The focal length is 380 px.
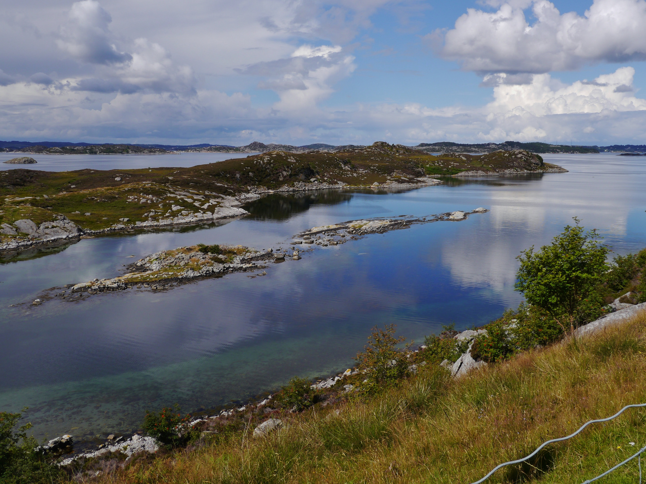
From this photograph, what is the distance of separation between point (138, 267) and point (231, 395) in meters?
35.5

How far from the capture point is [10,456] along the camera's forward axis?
54.0ft

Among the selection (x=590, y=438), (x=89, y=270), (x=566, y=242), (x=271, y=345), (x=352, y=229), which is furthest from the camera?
(x=352, y=229)

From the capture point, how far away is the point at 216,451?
877 centimetres

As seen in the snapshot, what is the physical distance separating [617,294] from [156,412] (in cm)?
3857

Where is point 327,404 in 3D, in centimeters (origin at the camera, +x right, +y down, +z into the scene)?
(30, 922, 2131)

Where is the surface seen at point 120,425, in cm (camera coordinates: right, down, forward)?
(-1221, 1119, 2357)

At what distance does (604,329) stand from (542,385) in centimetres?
634

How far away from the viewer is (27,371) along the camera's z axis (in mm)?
30236

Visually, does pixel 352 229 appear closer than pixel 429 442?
No

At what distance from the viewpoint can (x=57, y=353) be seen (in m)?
32.6

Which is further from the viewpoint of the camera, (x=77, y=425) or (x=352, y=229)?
(x=352, y=229)

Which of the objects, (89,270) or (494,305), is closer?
(494,305)

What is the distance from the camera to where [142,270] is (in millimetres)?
53512

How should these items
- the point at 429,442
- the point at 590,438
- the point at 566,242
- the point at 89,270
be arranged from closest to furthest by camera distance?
the point at 590,438, the point at 429,442, the point at 566,242, the point at 89,270

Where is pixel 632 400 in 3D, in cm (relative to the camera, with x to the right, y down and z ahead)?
(567, 290, 660)

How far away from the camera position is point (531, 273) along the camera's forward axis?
856 inches

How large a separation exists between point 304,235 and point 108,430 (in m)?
54.6

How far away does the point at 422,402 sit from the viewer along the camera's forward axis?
9316 millimetres

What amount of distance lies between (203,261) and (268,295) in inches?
587

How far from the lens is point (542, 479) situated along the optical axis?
5.31m

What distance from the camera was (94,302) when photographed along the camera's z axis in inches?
1709

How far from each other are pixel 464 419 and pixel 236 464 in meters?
4.52
